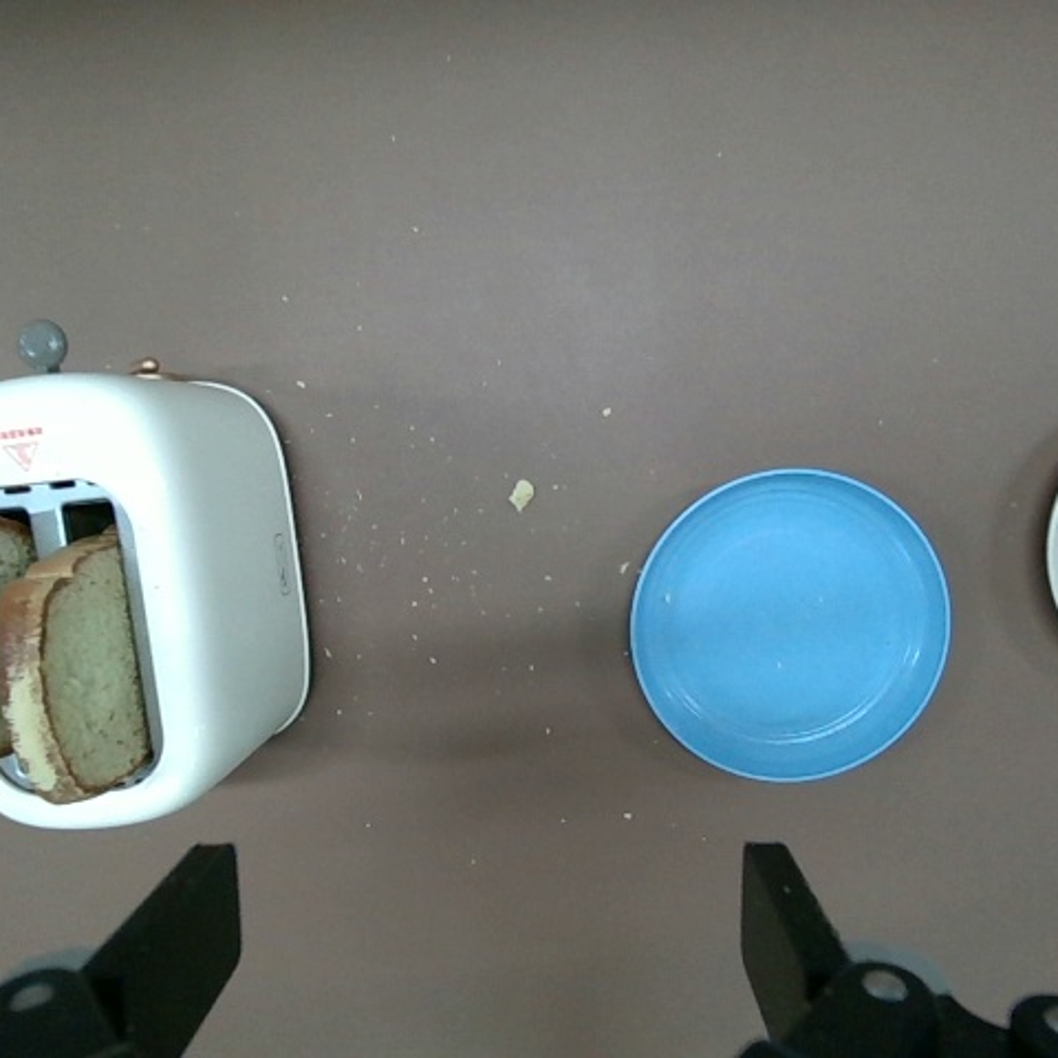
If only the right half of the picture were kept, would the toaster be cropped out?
Yes
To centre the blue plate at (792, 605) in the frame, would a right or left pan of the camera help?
Right
